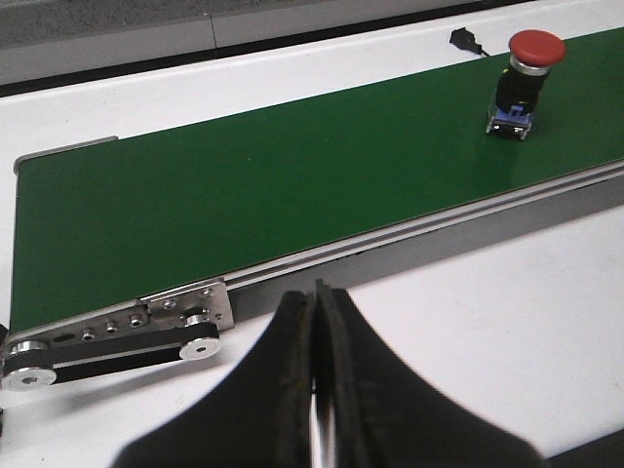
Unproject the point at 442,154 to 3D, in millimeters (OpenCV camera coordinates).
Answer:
(101, -45, 373)

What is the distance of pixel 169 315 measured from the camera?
314mm

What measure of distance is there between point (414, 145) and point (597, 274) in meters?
0.178

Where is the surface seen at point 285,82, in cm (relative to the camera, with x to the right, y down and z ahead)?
(-3.1, -14.7, 54.0)

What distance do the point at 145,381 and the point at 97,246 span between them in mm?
101

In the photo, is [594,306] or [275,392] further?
[594,306]

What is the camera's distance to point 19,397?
1.086ft

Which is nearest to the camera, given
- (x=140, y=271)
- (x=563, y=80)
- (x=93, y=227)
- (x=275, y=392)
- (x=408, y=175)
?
(x=275, y=392)

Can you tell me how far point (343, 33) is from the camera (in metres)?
0.599

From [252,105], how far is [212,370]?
28.7 centimetres

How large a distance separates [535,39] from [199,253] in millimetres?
270

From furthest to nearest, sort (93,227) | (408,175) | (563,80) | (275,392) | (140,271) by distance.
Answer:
(563,80)
(408,175)
(93,227)
(140,271)
(275,392)

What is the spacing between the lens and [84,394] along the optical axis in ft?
1.089

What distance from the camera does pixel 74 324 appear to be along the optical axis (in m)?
0.291

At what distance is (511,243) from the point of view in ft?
1.324

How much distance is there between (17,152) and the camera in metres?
0.473

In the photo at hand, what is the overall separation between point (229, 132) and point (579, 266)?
0.304m

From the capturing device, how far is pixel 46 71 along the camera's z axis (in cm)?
52.6

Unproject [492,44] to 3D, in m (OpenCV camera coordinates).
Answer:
(0.217, -0.203, 0.581)

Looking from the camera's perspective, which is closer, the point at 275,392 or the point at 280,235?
the point at 275,392

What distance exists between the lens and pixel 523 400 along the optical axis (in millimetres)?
325

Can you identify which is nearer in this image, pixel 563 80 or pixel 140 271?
pixel 140 271

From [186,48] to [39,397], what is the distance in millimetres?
389
